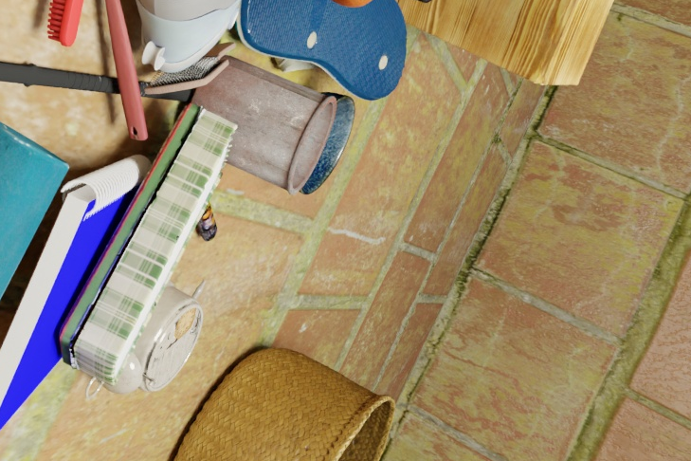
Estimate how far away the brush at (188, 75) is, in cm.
68.1
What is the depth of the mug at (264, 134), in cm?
76.0
